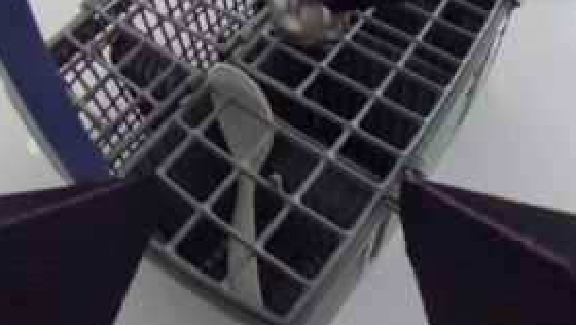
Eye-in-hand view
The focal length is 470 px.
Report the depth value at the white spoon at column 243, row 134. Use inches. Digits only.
5.9

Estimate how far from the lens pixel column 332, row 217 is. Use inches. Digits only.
5.4

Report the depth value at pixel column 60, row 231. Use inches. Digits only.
2.8

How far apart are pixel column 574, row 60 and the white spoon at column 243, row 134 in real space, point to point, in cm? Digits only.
27.0

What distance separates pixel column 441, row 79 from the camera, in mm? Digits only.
153

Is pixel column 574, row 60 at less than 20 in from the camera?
Yep.

